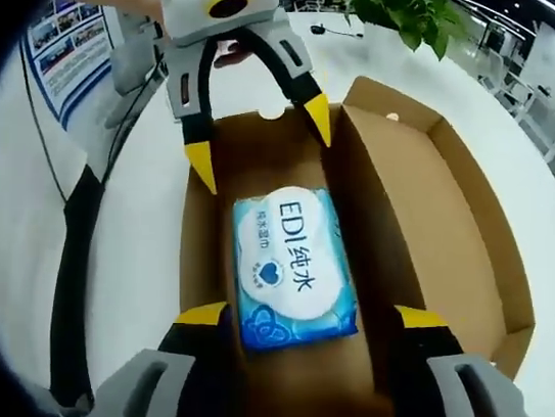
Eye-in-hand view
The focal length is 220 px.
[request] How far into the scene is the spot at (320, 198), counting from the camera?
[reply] 18.6 centimeters or so.
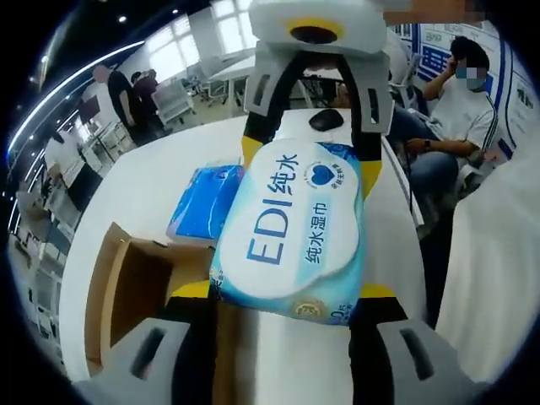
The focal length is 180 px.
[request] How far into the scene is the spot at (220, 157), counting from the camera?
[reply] 40.4 centimeters or so.
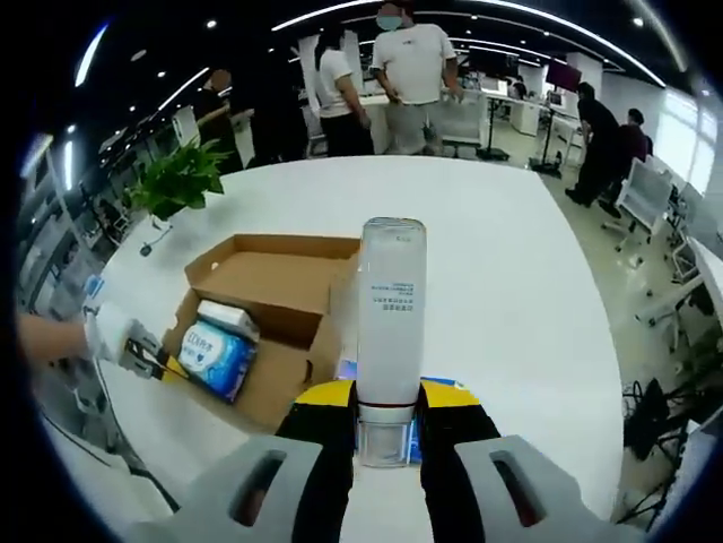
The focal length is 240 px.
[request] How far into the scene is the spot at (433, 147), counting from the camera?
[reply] 195.1 centimeters or so.
